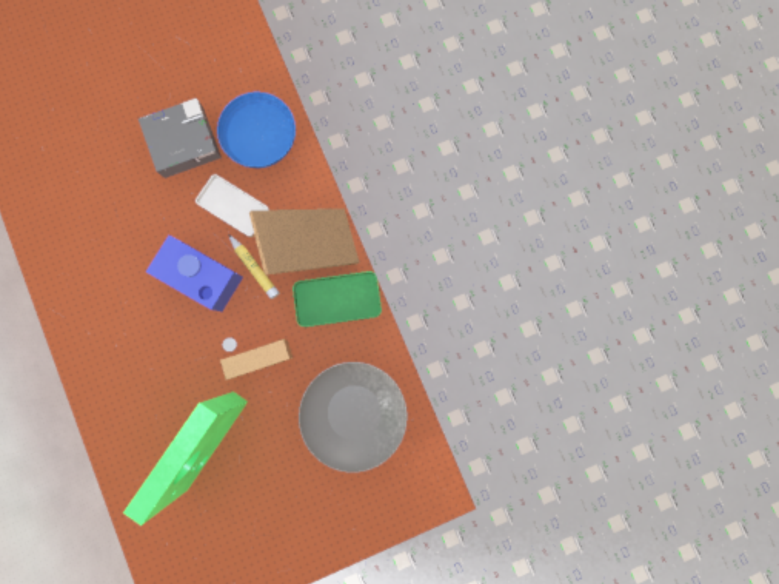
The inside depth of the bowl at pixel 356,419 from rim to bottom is 4.4 centimeters.
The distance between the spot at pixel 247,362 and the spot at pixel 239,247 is 19.6 centimeters.
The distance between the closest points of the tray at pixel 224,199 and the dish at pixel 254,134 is 3.6 centimeters.
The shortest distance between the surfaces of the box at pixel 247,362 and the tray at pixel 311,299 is 3.3 centimeters.
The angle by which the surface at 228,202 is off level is 0 deg.
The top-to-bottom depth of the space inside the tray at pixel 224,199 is 1.0 centimeters.
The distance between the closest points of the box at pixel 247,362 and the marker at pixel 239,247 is 7.3 centimeters.
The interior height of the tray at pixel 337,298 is 2.0 centimeters.
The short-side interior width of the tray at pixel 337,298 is 7.5 centimeters.
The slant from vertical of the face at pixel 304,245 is 49 deg.
